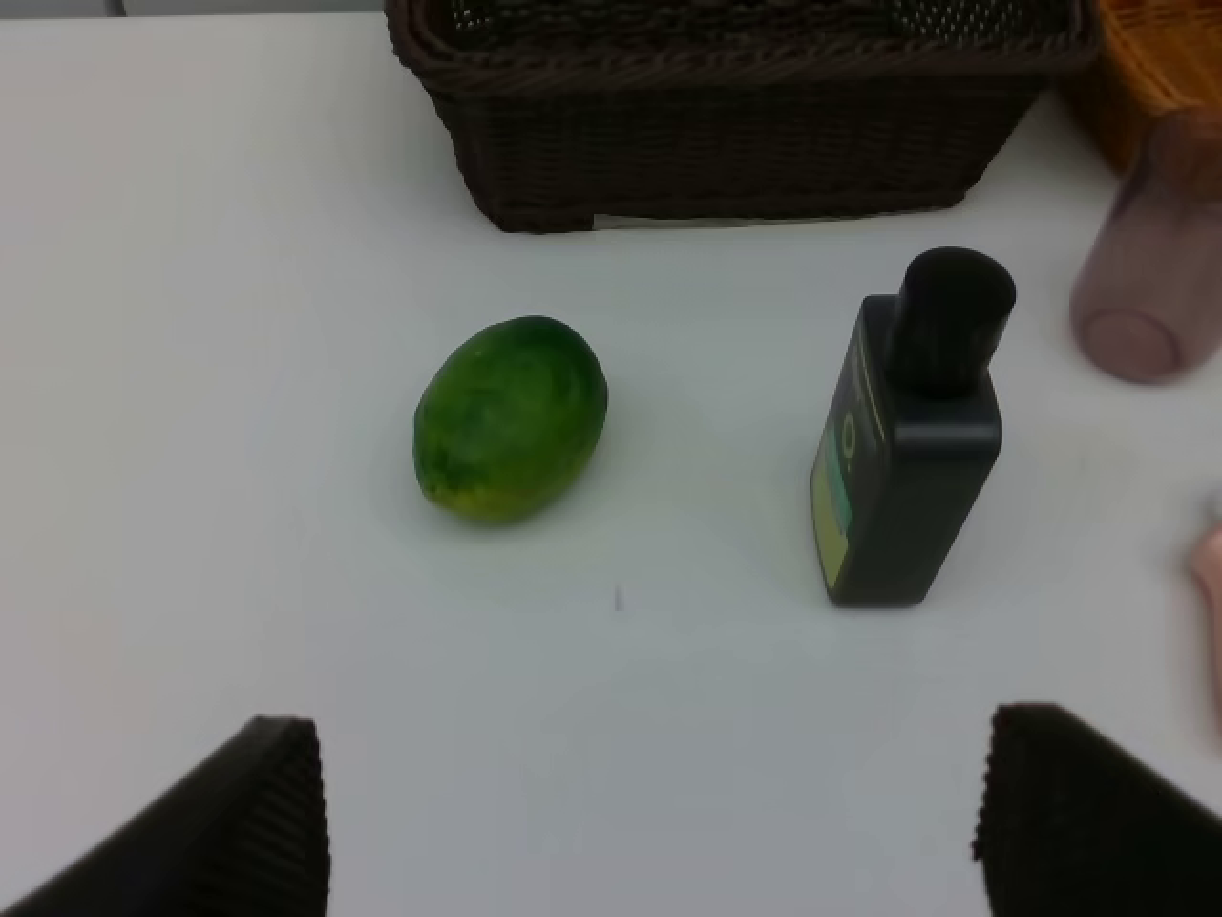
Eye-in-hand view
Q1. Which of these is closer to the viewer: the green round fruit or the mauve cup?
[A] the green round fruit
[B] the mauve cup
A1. A

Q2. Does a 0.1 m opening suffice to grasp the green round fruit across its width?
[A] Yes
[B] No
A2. A

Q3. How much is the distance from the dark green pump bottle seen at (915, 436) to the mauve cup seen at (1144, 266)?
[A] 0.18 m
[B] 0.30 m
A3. A

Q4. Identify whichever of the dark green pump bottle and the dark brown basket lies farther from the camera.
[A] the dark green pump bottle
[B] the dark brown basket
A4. B

